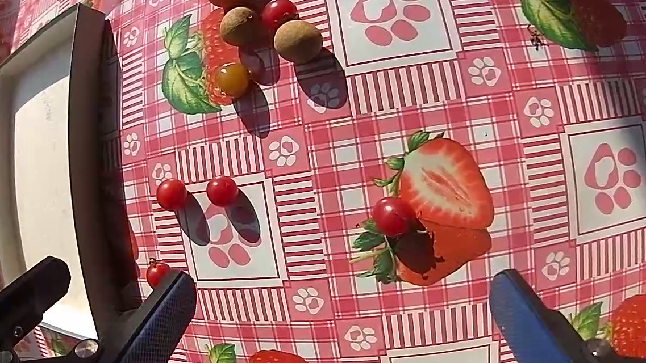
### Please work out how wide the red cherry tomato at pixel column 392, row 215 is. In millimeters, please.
21 mm

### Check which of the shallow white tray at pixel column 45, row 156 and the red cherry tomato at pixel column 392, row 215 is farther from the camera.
the shallow white tray

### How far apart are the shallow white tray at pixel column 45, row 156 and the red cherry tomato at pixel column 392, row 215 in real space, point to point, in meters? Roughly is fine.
0.33 m

